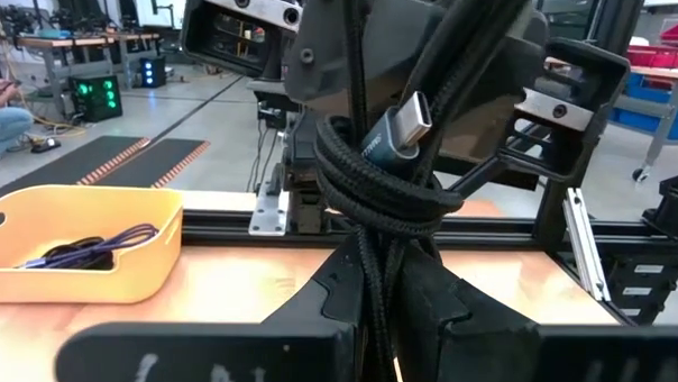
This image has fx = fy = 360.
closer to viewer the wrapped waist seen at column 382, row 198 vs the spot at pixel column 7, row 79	the wrapped waist seen at column 382, row 198
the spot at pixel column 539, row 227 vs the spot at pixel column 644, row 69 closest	the spot at pixel column 539, row 227
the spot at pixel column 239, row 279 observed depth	43.9 cm
